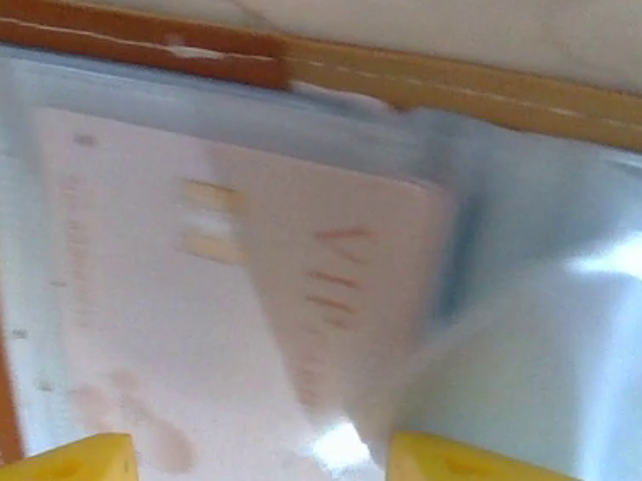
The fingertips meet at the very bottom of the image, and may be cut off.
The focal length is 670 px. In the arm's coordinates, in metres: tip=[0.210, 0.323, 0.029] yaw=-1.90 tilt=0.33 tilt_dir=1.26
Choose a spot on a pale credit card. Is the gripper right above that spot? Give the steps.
Pale credit card: pixel (209, 315)
Going straight down, the gripper lands at: (281, 421)
Error right in the picture ≈ -0.011 m
Error up in the picture ≈ 0.017 m
Picture right, in the arm's axes = (cos(yaw), sin(yaw)) = (cos(-1.90), sin(-1.90)) = (-0.323, -0.946)
Picture up, in the arm's axes = (-sin(yaw), cos(yaw)) = (0.946, -0.323)
Move = error right × picture right + error up × picture up = -0.011 × (-0.323, -0.946) + 0.017 × (0.946, -0.323) = (0.020, 0.005) m
Goal = tip + move = (0.210, 0.323) + (0.020, 0.005) = (0.230, 0.328) m
Distance to move = √(0.020² + 0.005²) = 0.021 m
Lined up (within 0.02 m)? 0.021 ≥ 0.02, so no
